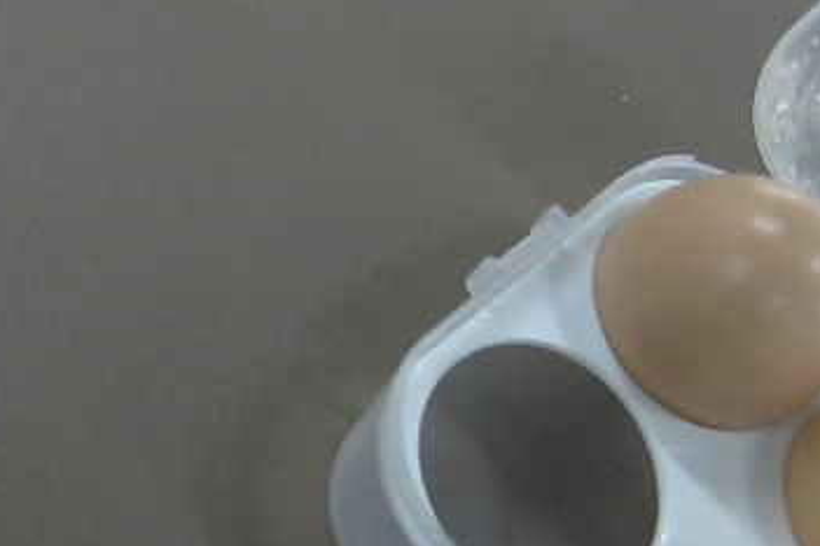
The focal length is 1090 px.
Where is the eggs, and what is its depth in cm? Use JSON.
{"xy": [730, 297], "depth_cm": 16.7}
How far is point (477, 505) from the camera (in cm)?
19.5
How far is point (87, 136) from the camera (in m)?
0.212
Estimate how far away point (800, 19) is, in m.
0.296
